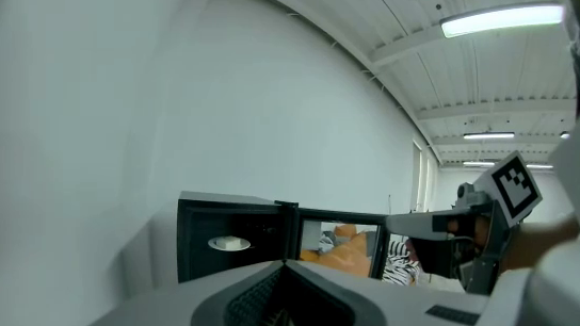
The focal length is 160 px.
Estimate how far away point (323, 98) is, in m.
1.34
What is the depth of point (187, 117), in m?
0.79
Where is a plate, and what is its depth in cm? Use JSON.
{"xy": [228, 246], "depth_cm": 51.5}
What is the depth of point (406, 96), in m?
2.22
